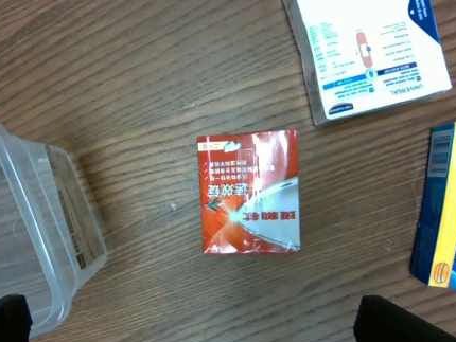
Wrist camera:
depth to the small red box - 24.3cm.
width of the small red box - 6.9cm.
